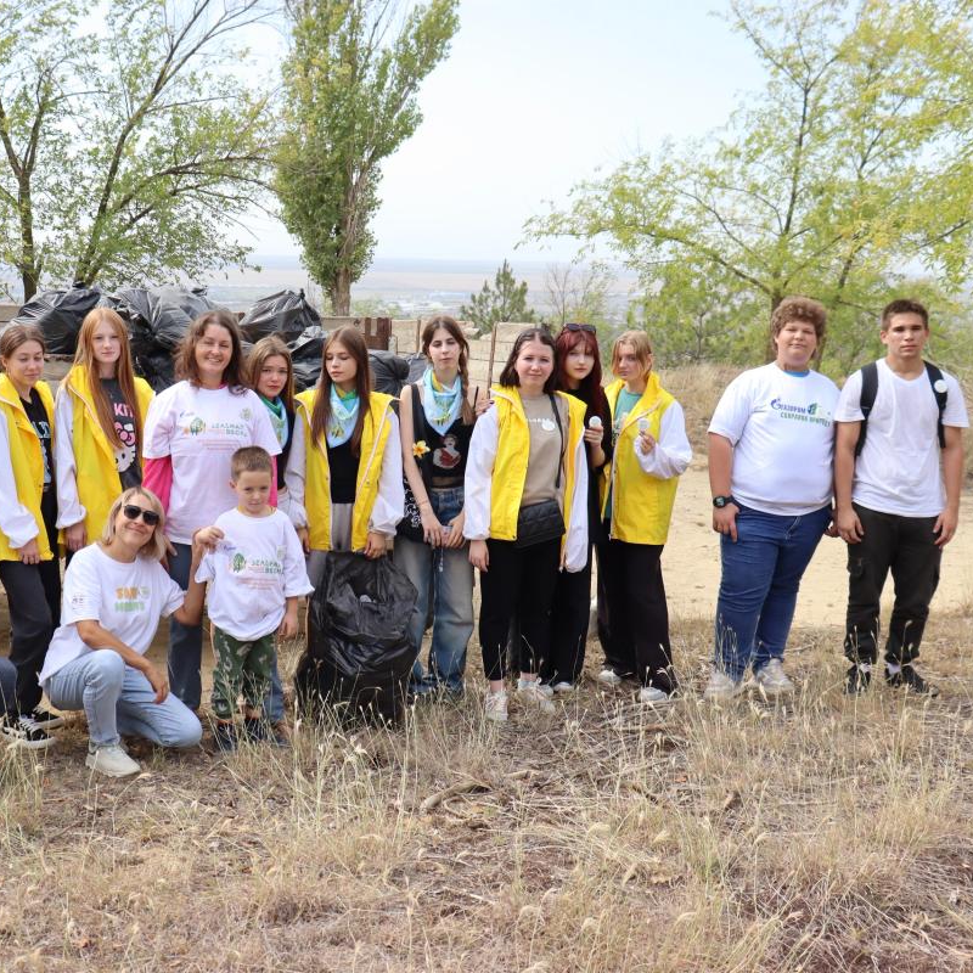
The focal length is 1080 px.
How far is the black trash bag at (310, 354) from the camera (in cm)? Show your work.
Opposite edges: (305, 328), (315, 384)
True size: about 33.0 cm
Apparent size = sqrt((315 - 305)^2 + (384 - 328)^2) = 57 px
Distance from the camera = focal length * true size / apparent size = 1080 * 33.0 / 57 = 625.3 cm
